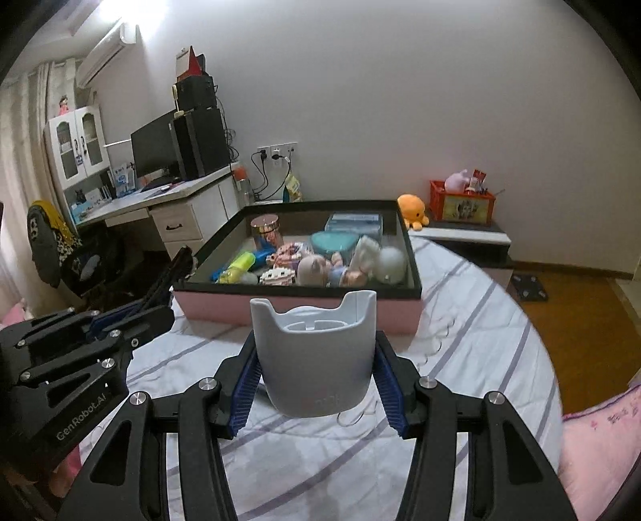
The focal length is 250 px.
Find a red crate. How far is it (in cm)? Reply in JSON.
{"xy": [461, 204], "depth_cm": 99.9}
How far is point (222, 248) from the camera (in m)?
0.36
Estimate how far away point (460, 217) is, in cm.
103.3
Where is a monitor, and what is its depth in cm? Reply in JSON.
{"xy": [156, 148], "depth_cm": 119.2}
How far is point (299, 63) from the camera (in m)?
0.93
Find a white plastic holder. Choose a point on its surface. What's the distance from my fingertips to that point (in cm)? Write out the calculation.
Where the fingertips would meet: at (317, 342), depth ≈ 12.9 cm
White plastic holder: at (317, 357), depth ≈ 9.0 cm
Forward = object depth - fingertip depth = 9.0 - 12.9 = -3.9 cm
Right of the fingertips ≈ 0.0 cm
Down from the fingertips ≈ -0.5 cm
Distance = sqrt(forward^2 + right^2 + down^2) = sqrt((-3.9)^2 + 0.0^2 + (-0.5)^2) = 3.9 cm
